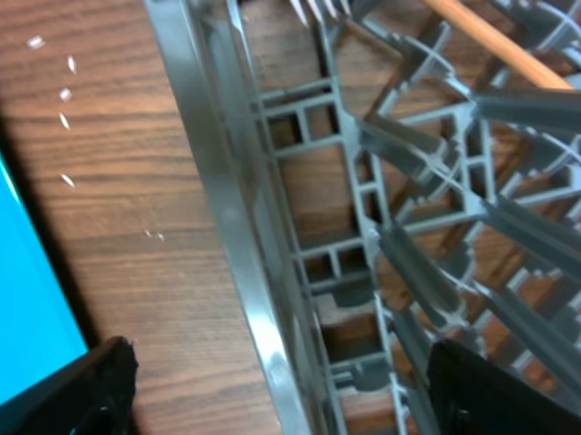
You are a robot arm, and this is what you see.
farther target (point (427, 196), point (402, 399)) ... point (402, 399)
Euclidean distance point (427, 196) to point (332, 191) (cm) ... 4.8
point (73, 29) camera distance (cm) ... 18.0
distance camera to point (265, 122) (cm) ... 19.0
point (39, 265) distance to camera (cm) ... 20.9
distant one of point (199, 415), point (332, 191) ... point (199, 415)
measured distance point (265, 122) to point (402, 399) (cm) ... 18.5
